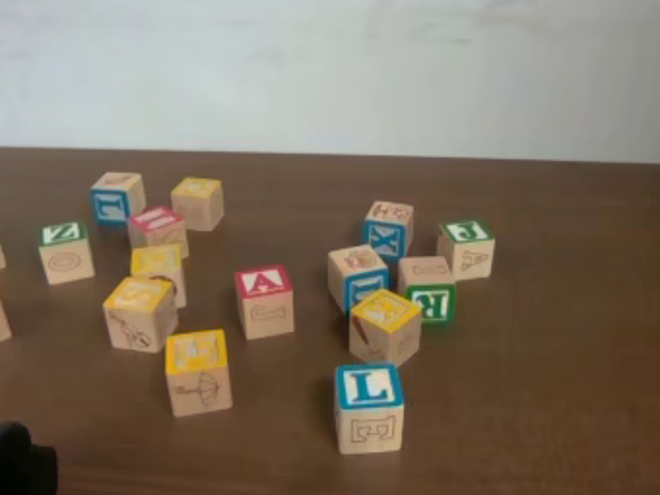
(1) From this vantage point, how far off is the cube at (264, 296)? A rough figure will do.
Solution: 37 cm.
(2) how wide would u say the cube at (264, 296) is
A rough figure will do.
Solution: 3 cm.
